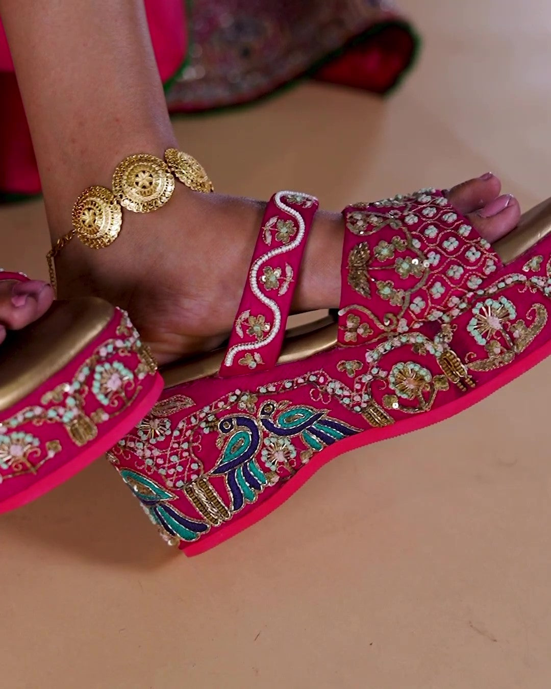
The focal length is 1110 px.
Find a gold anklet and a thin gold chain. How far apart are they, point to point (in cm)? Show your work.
Gold anklet: at (130, 195), depth ≈ 51.5 cm
Thin gold chain: at (54, 254), depth ≈ 54.3 cm
Gap across the image ≈ 4.8 cm
Depth gap = 54.3 - 51.5 = 2.8 cm
Distance = √(gap across the image² + depth gap²) = √(4.8² + 2.8²) = 5.6 cm
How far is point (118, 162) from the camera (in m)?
0.517
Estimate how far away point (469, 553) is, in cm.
55.8
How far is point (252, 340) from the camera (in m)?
0.507
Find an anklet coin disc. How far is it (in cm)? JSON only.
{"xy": [143, 182], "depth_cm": 51.4}
